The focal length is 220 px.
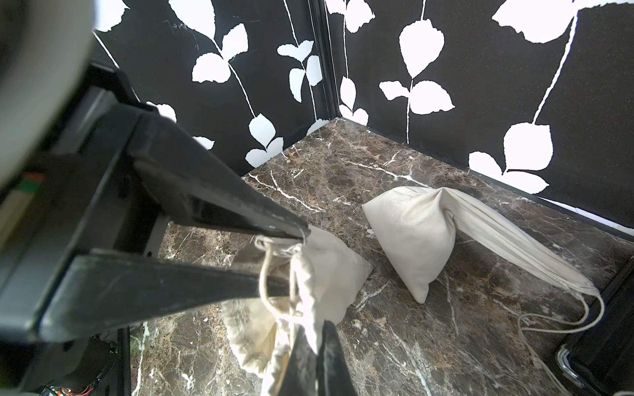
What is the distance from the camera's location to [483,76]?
39.6cm

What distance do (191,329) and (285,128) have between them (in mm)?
562

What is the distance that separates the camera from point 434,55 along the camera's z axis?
0.44m

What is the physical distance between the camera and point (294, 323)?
0.284 ft

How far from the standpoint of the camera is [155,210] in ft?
0.37

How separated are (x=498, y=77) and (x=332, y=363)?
1.654 ft

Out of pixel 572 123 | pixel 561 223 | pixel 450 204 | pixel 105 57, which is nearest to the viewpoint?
pixel 450 204

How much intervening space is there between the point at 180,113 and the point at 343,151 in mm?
425

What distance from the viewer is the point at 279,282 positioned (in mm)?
97

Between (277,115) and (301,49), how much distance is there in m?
0.18

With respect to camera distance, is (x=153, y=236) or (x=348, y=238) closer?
(x=153, y=236)

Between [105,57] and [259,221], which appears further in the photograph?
[105,57]

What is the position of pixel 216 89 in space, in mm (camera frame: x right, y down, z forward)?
(-251, -272, 568)

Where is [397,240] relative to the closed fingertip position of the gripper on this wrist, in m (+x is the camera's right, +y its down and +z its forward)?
(0.120, -0.002, 0.223)

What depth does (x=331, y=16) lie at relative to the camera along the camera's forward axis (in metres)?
0.59

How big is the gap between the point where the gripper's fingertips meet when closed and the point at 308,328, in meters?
0.02

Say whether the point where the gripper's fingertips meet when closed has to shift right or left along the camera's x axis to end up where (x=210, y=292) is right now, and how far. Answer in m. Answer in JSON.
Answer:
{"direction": "left", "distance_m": 0.039}

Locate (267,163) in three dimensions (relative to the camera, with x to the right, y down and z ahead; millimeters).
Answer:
(-140, -111, 667)

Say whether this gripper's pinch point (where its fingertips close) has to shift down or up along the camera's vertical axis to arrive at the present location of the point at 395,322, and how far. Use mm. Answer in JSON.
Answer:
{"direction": "down", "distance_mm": 111}

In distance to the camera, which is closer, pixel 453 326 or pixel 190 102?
pixel 453 326

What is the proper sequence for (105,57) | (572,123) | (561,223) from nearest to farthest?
(572,123) → (561,223) → (105,57)

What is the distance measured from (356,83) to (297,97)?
186 mm

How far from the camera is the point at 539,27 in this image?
31.3 centimetres

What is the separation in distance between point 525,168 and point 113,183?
0.58 meters

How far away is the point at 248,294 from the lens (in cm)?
9.0

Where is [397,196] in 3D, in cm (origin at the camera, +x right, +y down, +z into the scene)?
(12.8, -1.0, 34.0)

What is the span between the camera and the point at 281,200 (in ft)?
1.79
